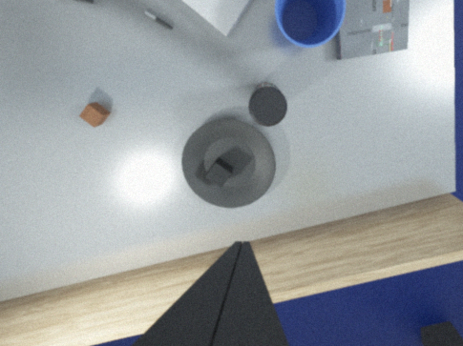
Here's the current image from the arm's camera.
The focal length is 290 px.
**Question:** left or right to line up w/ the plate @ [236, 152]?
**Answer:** left

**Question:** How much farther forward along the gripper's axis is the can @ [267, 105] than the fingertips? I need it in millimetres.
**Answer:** 285

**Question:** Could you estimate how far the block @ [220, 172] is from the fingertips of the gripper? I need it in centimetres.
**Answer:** 39.9

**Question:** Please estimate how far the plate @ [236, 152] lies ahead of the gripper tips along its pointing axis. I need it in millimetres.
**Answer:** 416

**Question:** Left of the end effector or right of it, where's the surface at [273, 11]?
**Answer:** right

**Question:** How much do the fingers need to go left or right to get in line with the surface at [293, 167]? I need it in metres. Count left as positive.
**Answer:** -0.049

